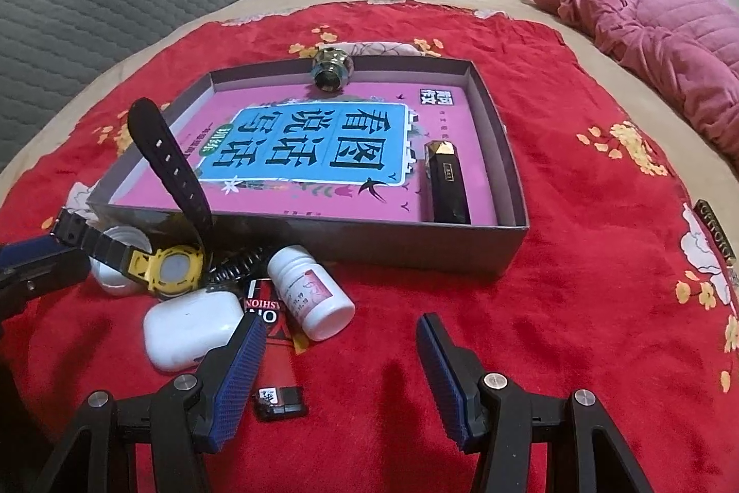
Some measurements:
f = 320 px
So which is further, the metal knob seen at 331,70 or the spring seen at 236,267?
the metal knob
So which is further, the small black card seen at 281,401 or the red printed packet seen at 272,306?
the red printed packet
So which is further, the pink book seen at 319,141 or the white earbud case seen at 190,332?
the pink book
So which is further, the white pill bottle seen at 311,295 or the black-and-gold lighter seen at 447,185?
the black-and-gold lighter
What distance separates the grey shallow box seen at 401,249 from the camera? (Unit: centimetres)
16.1 centimetres
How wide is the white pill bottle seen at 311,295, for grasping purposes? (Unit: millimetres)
27 millimetres
